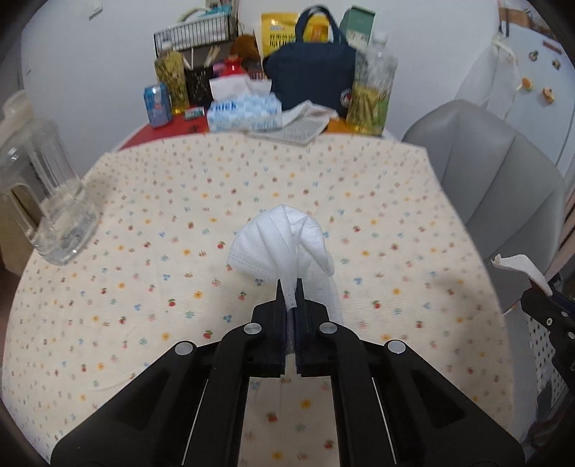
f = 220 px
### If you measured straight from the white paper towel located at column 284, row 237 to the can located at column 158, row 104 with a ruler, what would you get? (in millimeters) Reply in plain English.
The 3D distance between the white paper towel located at column 284, row 237 and the can located at column 158, row 104 comes to 516 millimeters.

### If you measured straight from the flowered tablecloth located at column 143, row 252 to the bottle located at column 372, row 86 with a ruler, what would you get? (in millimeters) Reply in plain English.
The 3D distance between the flowered tablecloth located at column 143, row 252 and the bottle located at column 372, row 86 comes to 462 millimeters.

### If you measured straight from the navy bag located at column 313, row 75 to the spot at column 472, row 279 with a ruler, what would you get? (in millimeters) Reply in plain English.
The 3D distance between the navy bag located at column 313, row 75 and the spot at column 472, row 279 comes to 477 millimeters.

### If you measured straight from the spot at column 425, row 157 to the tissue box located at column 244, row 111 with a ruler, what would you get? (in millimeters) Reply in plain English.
The 3D distance between the spot at column 425, row 157 and the tissue box located at column 244, row 111 comes to 363 millimeters.

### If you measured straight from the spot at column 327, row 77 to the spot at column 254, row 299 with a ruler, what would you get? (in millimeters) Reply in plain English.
The 3D distance between the spot at column 327, row 77 and the spot at column 254, row 299 comes to 468 millimeters.

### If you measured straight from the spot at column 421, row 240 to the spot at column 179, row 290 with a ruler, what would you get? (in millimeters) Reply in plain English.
The 3D distance between the spot at column 421, row 240 and the spot at column 179, row 290 comes to 261 millimeters.

